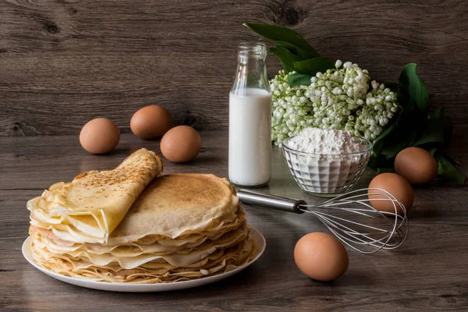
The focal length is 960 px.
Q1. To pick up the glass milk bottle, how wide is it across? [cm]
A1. 5.3 centimeters

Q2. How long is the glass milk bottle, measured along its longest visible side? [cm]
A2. 18.9 centimeters

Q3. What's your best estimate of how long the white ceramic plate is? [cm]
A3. 21.2 centimeters

